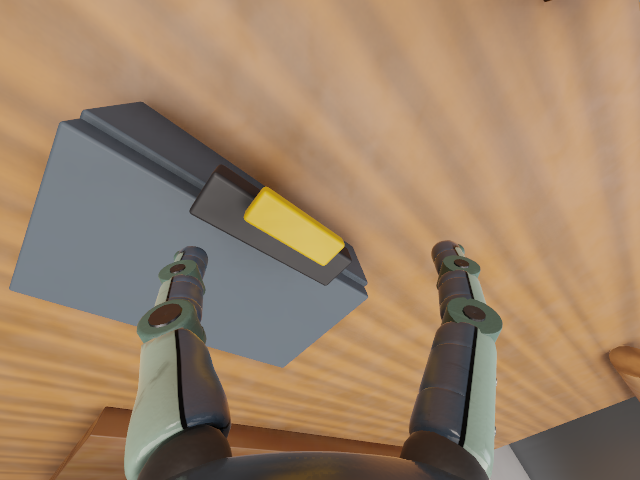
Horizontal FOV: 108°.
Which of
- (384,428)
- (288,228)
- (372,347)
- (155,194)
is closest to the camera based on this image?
(288,228)

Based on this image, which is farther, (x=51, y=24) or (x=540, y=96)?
(x=540, y=96)

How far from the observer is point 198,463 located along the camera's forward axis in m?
0.033

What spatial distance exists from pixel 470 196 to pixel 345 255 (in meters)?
0.189

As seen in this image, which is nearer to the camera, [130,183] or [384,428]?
[130,183]

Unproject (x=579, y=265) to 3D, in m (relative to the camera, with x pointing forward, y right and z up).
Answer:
(0.339, 0.381, -0.037)

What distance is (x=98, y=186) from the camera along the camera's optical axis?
124 millimetres

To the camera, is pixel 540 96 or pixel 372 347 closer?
pixel 540 96

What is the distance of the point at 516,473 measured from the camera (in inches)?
52.67

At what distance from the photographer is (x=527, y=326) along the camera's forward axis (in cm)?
42.2

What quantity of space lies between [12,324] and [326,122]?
410mm

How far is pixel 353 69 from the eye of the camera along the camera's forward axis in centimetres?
17.0

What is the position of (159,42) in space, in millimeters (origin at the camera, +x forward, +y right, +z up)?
(149, -103, 127)

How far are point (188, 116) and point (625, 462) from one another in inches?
91.94

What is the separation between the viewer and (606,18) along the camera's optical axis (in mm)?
173

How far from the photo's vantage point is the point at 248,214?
0.102 metres

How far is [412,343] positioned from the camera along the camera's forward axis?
402mm

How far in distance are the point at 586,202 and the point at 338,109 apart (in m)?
0.318

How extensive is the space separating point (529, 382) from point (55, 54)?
95.4 centimetres

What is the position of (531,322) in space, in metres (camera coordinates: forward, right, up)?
(0.415, 0.380, -0.148)

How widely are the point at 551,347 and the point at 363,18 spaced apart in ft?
2.224

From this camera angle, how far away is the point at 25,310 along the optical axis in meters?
0.254

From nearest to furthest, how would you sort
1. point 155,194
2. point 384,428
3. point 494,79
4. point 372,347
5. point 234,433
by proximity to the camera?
point 155,194
point 494,79
point 372,347
point 234,433
point 384,428
